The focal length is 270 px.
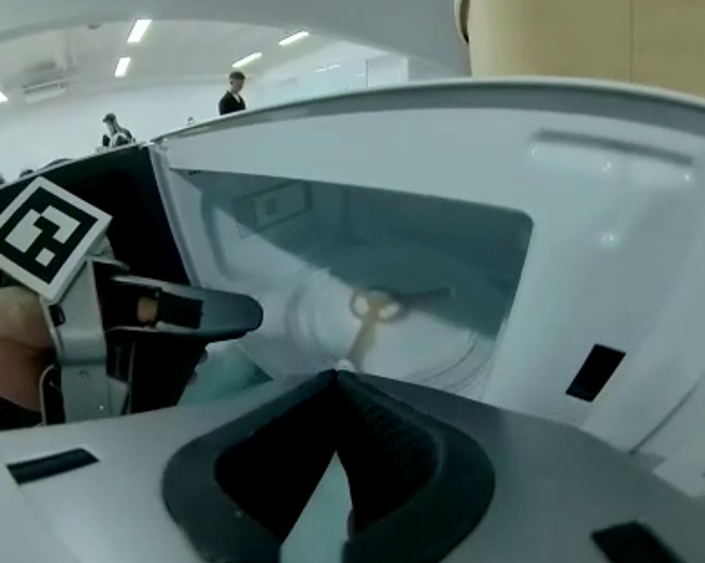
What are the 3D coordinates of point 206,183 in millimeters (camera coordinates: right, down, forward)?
(-151, -98, 244)

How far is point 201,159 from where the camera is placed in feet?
0.521

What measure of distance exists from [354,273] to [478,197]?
30.2 centimetres

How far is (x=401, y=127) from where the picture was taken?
0.073 m

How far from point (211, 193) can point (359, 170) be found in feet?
0.772

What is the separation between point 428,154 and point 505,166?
2.3 centimetres

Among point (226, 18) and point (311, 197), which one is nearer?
point (311, 197)

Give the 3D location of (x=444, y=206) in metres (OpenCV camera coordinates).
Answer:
(0.125, -0.099, 0.347)

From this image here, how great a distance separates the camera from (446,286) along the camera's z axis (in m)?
0.338

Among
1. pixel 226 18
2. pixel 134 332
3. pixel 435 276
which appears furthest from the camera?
pixel 226 18

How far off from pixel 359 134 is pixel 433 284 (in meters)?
0.283

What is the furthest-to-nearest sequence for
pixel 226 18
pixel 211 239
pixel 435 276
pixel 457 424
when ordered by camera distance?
1. pixel 226 18
2. pixel 435 276
3. pixel 211 239
4. pixel 457 424

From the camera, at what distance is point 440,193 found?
0.251 feet

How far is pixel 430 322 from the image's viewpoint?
0.974ft

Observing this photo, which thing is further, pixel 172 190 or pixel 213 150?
pixel 172 190

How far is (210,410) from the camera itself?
0.074m

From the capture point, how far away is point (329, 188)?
1.325ft

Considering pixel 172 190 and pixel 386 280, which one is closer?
pixel 172 190

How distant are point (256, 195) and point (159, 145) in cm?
14.1

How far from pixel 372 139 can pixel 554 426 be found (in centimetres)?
10.1

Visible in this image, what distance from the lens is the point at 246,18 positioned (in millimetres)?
1900

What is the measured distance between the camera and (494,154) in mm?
62

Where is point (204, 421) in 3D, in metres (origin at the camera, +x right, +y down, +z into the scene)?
(-0.040, 0.040, 0.068)
